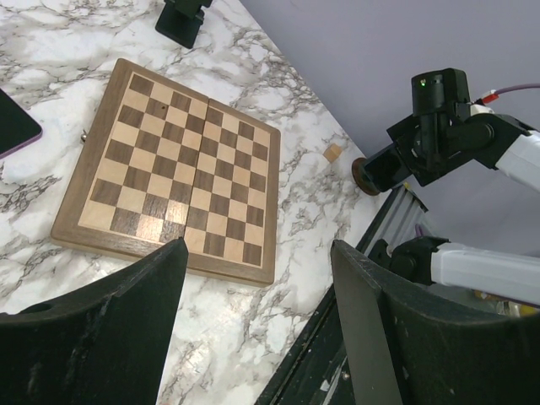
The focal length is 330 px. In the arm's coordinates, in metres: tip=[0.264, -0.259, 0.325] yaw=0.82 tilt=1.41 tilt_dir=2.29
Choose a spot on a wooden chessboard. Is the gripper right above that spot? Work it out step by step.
Wooden chessboard: pixel (175, 164)
Going straight down, the gripper lands at: (127, 333)
Offset right in the picture ≈ 0.014 m
Offset up in the picture ≈ 0.222 m
Picture right, in the arm's axes = (cos(yaw), sin(yaw)) = (cos(0.82), sin(0.82)) = (0.682, 0.731)
Picture up, in the arm's axes = (-sin(yaw), cos(yaw)) = (-0.731, 0.682)
Move = offset right · picture right + offset up · picture up = 0.014 · (0.682, 0.731) + 0.222 · (-0.731, 0.682) = (-0.153, 0.162) m
New position = tip + move = (0.264, -0.259) + (-0.153, 0.162) = (0.111, -0.097) m
Length of the move = √((-0.153)² + 0.162²) = 0.223 m
Lined up (within 0.02 m)? 0.223 ≥ 0.02, so no
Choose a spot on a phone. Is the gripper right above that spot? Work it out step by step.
Phone: pixel (19, 130)
Going straight down, the gripper lands at: (127, 333)
Offset right in the picture ≈ -0.169 m
Offset up in the picture ≈ 0.213 m
Picture right, in the arm's axes = (cos(yaw), sin(yaw)) = (cos(0.82), sin(0.82)) = (0.682, 0.731)
Picture up, in the arm's axes = (-sin(yaw), cos(yaw)) = (-0.731, 0.682)
Move = offset right · picture right + offset up · picture up = -0.169 · (0.682, 0.731) + 0.213 · (-0.731, 0.682) = (-0.271, 0.022) m
New position = tip + move = (0.264, -0.259) + (-0.271, 0.022) = (-0.007, -0.237) m
Length of the move = √((-0.271)² + 0.022²) = 0.272 m
Lined up (within 0.02 m)? 0.272 ≥ 0.02, so no
